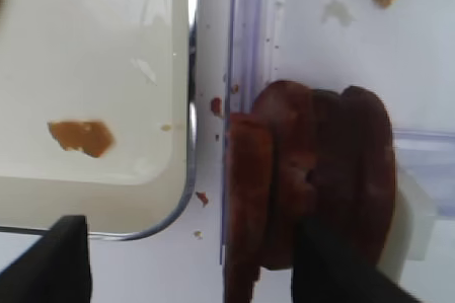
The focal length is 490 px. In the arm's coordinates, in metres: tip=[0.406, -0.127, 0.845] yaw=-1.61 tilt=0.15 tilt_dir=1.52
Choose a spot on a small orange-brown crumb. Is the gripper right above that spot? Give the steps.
Small orange-brown crumb: pixel (80, 136)
Going straight down, the gripper lands at: (221, 129)
Error right in the image ≈ -0.057 m
Error up in the image ≈ -0.004 m
Image right, in the arm's axes = (cos(yaw), sin(yaw)) = (cos(-1.61), sin(-1.61)) = (-0.039, -0.999)
Image up, in the arm's axes = (-sin(yaw), cos(yaw)) = (0.999, -0.039)
Move = error right × image right + error up × image up = -0.057 × (-0.039, -0.999) + (-0.004) × (0.999, -0.039) = (-0.002, 0.057) m
New position = tip + move = (0.406, -0.127) + (-0.002, 0.057) = (0.404, -0.070) m
Length of the move = √((-0.002)² + 0.057²) = 0.057 m
Lined up (within 0.02 m)? 0.057 ≥ 0.02, so no
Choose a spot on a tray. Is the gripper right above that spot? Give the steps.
Tray: pixel (69, 185)
Going straight down, the gripper lands at: (221, 129)
Error right in the image ≈ -0.063 m
Error up in the image ≈ -0.026 m
Image right, in the arm's axes = (cos(yaw), sin(yaw)) = (cos(-1.61), sin(-1.61)) = (-0.039, -0.999)
Image up, in the arm's axes = (-sin(yaw), cos(yaw)) = (0.999, -0.039)
Move = error right × image right + error up × image up = -0.063 × (-0.039, -0.999) + (-0.026) × (0.999, -0.039) = (-0.024, 0.064) m
New position = tip + move = (0.406, -0.127) + (-0.024, 0.064) = (0.382, -0.063) m
Length of the move = √((-0.024)² + 0.064²) = 0.068 m
Lined up (within 0.02 m)? 0.068 ≥ 0.02, so no
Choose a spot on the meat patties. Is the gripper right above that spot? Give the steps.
Meat patties: pixel (308, 188)
Going straight down, the gripper lands at: (221, 129)
Error right in the image ≈ 0.028 m
Error up in the image ≈ 0.008 m, after correcting for the viewing angle (in raw pixels, the point is below the landing spot)
Image right, in the arm's axes = (cos(yaw), sin(yaw)) = (cos(-1.61), sin(-1.61)) = (-0.039, -0.999)
Image up, in the arm's axes = (-sin(yaw), cos(yaw)) = (0.999, -0.039)
Move = error right × image right + error up × image up = 0.028 × (-0.039, -0.999) + 0.008 × (0.999, -0.039) = (0.007, -0.028) m
New position = tip + move = (0.406, -0.127) + (0.007, -0.028) = (0.413, -0.155) m
Length of the move = √(0.007² + (-0.028)²) = 0.029 m
Lined up (within 0.02 m)? 0.029 ≥ 0.02, so no
